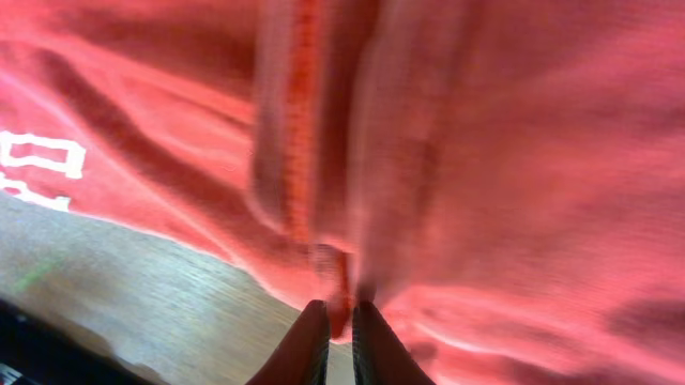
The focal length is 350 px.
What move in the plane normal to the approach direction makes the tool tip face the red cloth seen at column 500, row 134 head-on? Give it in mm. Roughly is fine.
Right by 32 mm / up by 53 mm

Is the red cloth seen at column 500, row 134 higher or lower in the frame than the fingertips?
Higher

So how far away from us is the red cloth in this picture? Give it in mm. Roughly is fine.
68 mm

